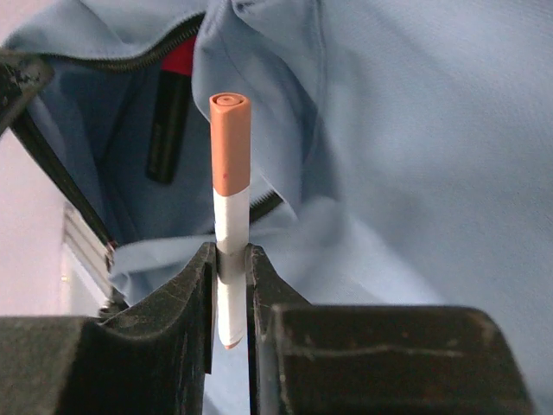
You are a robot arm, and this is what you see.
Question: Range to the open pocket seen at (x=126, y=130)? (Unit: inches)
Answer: 11.6 inches.

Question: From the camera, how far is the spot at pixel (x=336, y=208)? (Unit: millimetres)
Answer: 179 millimetres.

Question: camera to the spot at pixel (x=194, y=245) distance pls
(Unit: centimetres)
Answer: 18.5 centimetres.

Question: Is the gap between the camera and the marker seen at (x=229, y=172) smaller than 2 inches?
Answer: No.

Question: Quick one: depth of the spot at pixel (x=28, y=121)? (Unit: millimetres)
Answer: 169 millimetres.

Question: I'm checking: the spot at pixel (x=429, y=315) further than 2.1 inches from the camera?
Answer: No.

